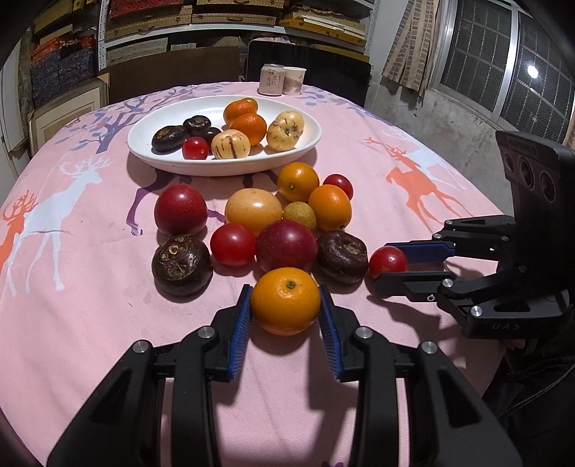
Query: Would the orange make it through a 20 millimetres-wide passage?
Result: no
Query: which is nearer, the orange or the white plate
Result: the orange
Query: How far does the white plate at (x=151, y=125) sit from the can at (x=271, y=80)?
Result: about 367 millimetres
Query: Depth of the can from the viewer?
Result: about 469 millimetres
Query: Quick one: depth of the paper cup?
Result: about 499 millimetres
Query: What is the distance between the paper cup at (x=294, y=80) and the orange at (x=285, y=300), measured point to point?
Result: about 614 millimetres
